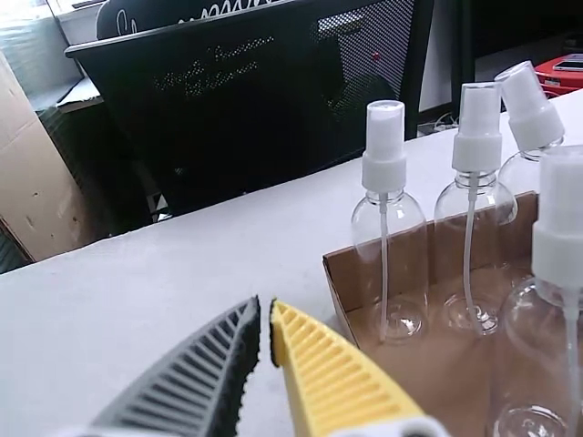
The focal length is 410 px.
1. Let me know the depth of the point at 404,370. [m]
0.265 m
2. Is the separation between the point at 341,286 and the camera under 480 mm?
Yes
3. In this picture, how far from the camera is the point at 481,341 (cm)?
27.2 cm
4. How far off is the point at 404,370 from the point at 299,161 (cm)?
43.6 cm
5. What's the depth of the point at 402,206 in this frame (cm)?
20.9 cm
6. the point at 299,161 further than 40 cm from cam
Yes
